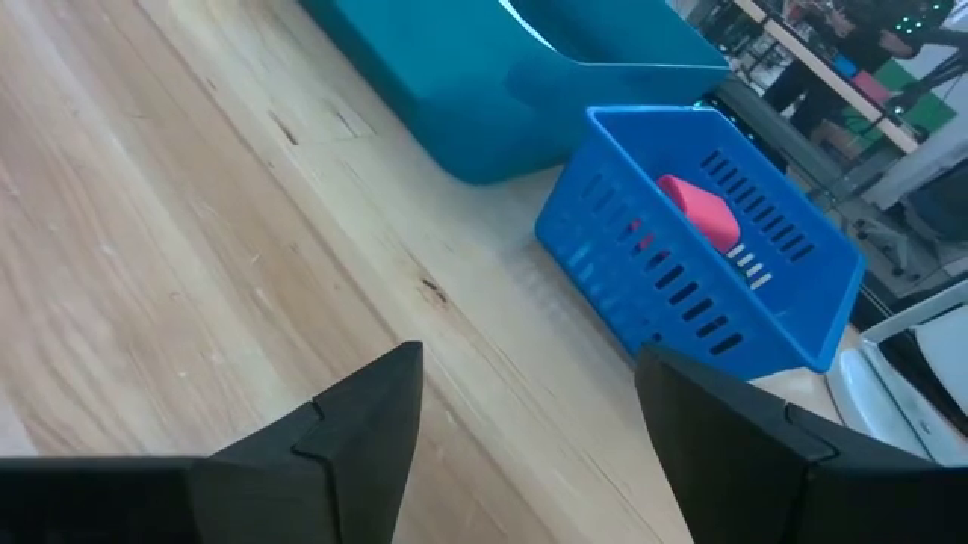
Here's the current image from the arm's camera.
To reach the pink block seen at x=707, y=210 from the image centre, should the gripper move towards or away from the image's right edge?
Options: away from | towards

towards

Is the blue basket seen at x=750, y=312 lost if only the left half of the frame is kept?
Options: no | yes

yes

